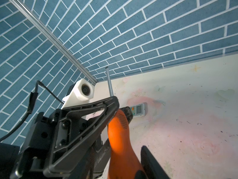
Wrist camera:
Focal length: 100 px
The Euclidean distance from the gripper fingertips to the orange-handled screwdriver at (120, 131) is 2.2 centimeters.
